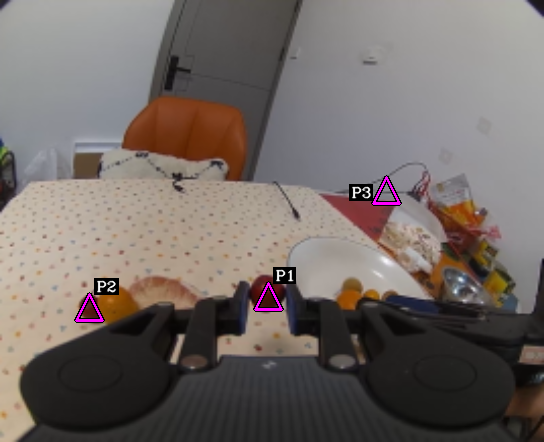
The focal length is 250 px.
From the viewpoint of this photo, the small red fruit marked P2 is 17.8 centimeters away.
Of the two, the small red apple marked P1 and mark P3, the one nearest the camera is the small red apple marked P1.
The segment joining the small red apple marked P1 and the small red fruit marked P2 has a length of 16.8 centimeters.
